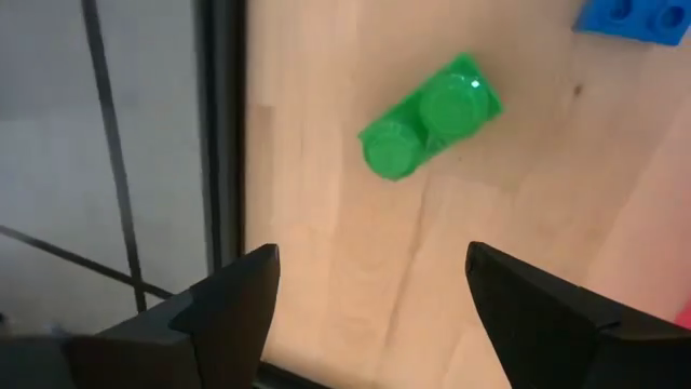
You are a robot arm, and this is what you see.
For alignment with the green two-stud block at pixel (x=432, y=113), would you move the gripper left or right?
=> right
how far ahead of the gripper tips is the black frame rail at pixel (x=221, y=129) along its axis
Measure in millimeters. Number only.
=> 102
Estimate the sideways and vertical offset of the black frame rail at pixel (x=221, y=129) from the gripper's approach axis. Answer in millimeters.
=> left: 82, then up: 24
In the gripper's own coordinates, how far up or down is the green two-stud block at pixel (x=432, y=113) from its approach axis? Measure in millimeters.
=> up: 40
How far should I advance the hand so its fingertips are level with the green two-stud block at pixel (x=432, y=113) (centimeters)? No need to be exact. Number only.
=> 4
